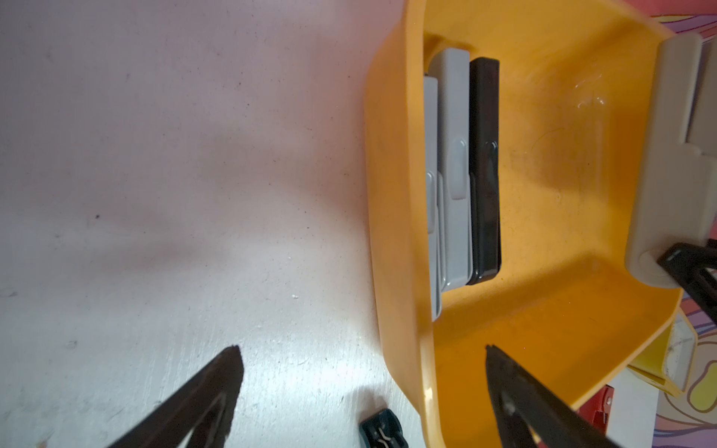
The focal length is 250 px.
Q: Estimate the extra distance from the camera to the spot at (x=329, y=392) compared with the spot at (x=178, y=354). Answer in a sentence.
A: With the spot at (x=178, y=354) set to zero depth, the spot at (x=329, y=392) sits at 3.8 cm.
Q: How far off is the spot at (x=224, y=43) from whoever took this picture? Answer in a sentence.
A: From the viewpoint of this photo, the spot at (x=224, y=43) is 12.6 cm away.
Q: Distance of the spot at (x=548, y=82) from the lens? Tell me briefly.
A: The spot at (x=548, y=82) is at a depth of 23.9 cm.
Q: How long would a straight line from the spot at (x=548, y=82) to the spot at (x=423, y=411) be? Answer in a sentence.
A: The actual distance between the spot at (x=548, y=82) and the spot at (x=423, y=411) is close to 28.4 cm.
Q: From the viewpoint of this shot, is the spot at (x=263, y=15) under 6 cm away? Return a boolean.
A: false
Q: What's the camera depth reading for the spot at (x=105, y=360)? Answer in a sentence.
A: Measured from the camera, the spot at (x=105, y=360) is 11.3 cm away.
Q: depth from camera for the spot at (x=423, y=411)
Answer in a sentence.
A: Looking through the camera, the spot at (x=423, y=411) is about 11.0 cm away.
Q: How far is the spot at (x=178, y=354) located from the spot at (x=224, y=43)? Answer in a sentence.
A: The spot at (x=224, y=43) lies at a distance from the spot at (x=178, y=354) of about 14.8 cm.
